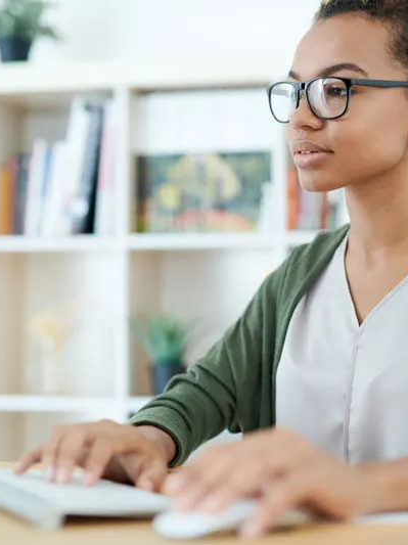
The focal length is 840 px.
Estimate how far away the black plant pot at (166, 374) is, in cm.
240.8
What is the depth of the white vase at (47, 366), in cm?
264.3
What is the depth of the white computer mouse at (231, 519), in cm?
61.4
